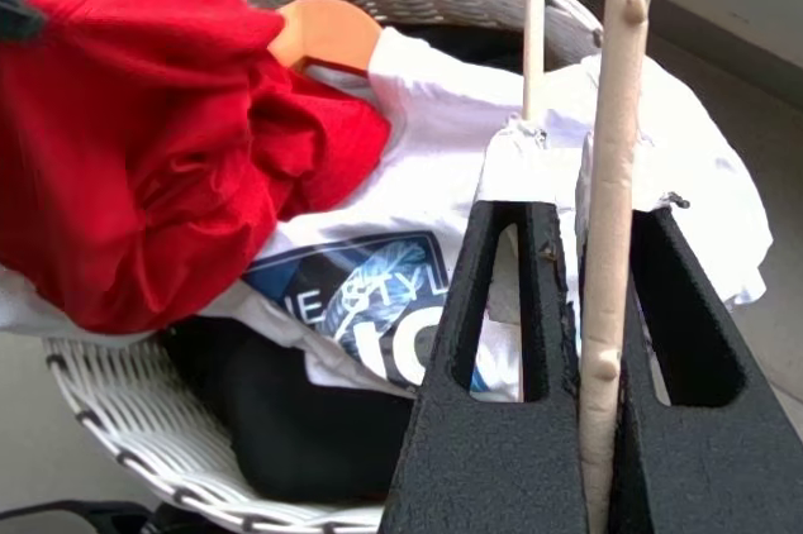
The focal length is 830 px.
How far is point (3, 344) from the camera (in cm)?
84.6
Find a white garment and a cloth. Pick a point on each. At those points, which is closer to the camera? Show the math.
White garment: pixel (352, 266), depth ≈ 44.2 cm
Cloth: pixel (155, 143), depth ≈ 39.1 cm
Depths: 39.1 < 44.2
Answer: cloth
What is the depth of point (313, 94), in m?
0.465
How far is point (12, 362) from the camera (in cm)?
83.7
